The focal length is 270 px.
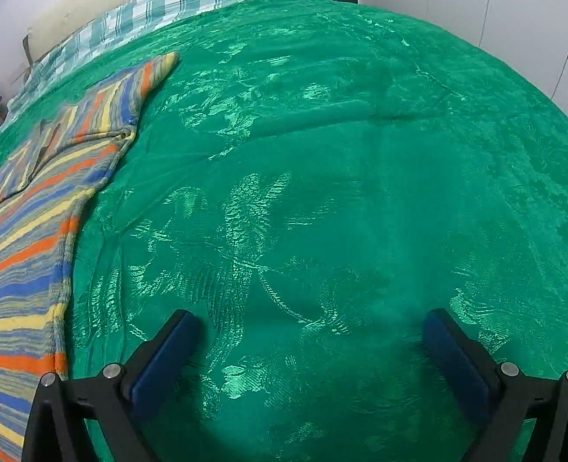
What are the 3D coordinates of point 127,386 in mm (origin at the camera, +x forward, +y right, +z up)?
(58, -46, -43)

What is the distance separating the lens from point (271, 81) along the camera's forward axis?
199 mm

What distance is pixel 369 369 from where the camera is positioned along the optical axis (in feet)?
0.27

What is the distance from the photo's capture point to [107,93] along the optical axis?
0.860 feet

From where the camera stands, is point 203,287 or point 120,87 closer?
point 203,287

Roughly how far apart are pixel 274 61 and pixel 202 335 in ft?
0.80

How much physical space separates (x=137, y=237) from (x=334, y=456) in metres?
0.14

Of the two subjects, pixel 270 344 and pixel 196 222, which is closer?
pixel 270 344

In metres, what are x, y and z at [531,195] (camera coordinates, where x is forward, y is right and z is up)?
(0.105, 0.142, 0.021)

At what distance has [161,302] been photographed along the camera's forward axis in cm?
10.7

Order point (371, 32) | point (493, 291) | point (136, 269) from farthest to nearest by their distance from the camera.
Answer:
point (371, 32)
point (136, 269)
point (493, 291)

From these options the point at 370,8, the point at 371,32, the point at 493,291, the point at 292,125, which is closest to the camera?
the point at 493,291

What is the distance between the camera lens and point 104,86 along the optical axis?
0.938ft

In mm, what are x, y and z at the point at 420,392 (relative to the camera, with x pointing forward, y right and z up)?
(75, 48, -59)

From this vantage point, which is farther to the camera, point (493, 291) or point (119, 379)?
point (493, 291)

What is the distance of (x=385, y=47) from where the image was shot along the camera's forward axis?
8.65 inches

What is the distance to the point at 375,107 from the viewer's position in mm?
158

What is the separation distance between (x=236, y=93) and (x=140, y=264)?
0.15 metres

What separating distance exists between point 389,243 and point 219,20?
1.951ft

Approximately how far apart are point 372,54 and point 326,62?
5.0 cm

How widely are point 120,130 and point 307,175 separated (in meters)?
0.18

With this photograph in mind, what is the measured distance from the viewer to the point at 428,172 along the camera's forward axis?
12.3 centimetres

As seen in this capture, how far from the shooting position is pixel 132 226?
134 mm
